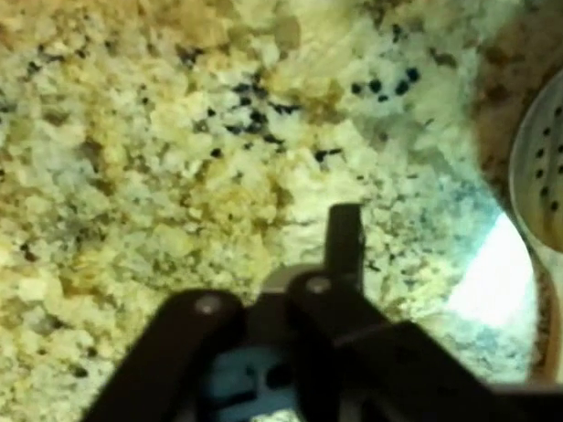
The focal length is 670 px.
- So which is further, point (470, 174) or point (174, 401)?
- point (470, 174)
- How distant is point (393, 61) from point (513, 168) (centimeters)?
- 5.6 cm
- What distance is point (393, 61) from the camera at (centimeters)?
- 20.9 cm
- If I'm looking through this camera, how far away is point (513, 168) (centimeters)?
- 22.0 cm
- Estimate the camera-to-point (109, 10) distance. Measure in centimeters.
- 20.3 cm
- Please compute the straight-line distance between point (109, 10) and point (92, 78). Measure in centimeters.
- 2.1 cm
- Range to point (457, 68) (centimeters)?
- 21.0 cm
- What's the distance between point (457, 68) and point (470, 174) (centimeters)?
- 3.7 cm
